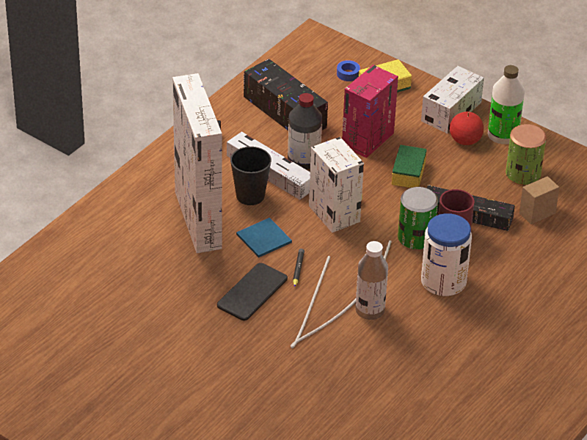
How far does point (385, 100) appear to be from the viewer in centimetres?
410.9

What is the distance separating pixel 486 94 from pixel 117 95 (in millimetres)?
1090

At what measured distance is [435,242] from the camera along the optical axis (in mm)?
3768

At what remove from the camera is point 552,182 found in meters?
3.997

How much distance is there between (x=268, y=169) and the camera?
13.063ft

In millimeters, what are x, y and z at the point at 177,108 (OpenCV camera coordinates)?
(-228, -219, 3863)

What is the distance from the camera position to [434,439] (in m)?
3.578

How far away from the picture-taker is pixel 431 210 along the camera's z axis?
3882mm

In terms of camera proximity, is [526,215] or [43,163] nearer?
[526,215]

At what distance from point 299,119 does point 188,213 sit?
1.031ft

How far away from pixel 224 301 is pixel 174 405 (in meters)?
0.277

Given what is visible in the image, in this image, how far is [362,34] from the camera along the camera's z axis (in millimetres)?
6039

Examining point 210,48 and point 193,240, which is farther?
point 210,48

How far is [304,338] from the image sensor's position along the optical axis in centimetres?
375.5

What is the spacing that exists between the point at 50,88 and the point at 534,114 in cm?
141.5

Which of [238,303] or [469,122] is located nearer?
[238,303]

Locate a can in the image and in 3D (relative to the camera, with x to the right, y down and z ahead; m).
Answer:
(525, 154), at (0.476, -0.135, 4.041)

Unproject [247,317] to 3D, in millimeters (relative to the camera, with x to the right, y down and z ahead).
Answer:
(-88, 187, 3787)
